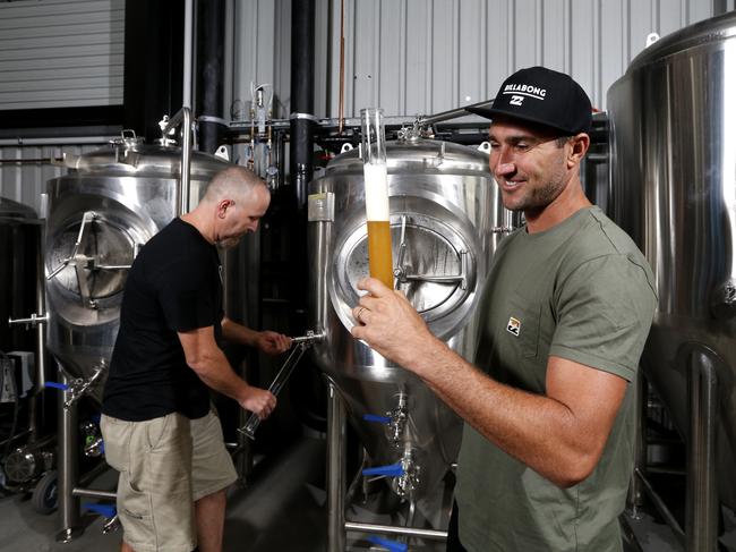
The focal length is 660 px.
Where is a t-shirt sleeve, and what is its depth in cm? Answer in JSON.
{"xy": [605, 315], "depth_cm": 109.2}
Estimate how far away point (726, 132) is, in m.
1.68
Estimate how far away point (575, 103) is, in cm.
121.4
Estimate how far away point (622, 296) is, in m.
1.10
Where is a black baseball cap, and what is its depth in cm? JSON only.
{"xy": [541, 101], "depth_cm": 120.4}
